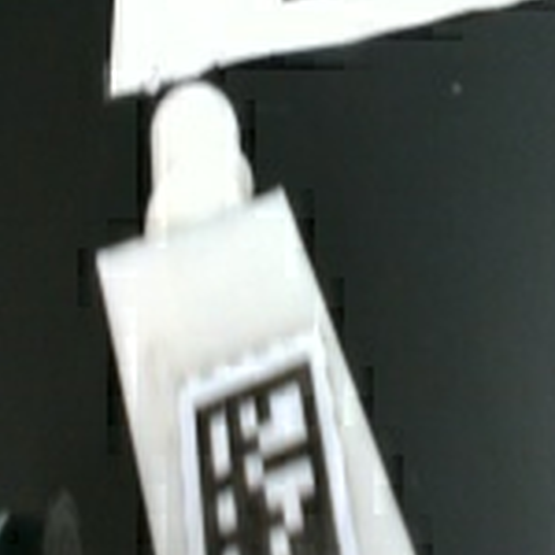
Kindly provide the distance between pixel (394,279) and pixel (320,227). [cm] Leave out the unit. 2
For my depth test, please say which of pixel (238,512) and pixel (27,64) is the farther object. pixel (27,64)
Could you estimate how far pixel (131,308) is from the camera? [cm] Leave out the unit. 10
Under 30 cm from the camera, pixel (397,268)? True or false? True
